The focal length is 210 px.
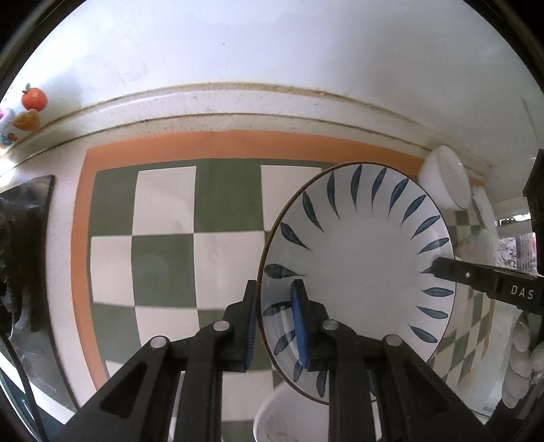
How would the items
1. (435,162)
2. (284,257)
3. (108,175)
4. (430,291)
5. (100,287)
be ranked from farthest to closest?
(435,162), (108,175), (100,287), (430,291), (284,257)

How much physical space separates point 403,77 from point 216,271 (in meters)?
0.328

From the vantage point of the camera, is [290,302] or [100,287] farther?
[100,287]

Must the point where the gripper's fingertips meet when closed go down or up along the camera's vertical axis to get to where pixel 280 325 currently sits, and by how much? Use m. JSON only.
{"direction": "down", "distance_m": 0.023}

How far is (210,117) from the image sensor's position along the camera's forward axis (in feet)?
0.816

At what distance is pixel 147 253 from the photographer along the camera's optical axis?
199 millimetres

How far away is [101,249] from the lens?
187 millimetres

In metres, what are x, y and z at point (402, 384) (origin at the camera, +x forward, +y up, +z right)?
(0.042, -0.048, 0.040)

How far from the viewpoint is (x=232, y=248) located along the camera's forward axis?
0.216m

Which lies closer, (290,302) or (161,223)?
(290,302)

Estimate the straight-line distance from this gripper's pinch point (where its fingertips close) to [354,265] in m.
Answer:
0.061

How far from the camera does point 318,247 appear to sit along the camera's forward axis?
0.451 ft

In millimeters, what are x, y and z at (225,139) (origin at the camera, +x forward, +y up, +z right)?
(240, 113, -60)

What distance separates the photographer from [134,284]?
19.0 cm

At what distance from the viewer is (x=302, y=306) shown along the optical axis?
0.292 feet

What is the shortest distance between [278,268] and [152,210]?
0.558 ft

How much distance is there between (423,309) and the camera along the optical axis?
0.142m

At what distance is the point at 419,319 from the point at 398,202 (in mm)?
105

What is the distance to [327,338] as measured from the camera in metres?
0.069

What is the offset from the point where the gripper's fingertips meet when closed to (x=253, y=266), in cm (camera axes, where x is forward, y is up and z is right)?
(8.5, -0.4, -2.0)

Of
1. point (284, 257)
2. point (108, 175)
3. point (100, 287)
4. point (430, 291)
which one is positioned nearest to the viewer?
point (284, 257)

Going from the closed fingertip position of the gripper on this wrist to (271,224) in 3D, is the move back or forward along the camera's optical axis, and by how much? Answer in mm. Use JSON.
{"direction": "forward", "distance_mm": 95}

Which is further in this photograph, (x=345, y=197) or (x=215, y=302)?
(x=215, y=302)

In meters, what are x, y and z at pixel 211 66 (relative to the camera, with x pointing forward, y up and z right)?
(0.184, 0.193, -0.073)

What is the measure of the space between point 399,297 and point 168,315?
226mm

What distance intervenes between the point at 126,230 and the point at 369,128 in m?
0.369

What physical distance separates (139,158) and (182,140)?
0.063 metres
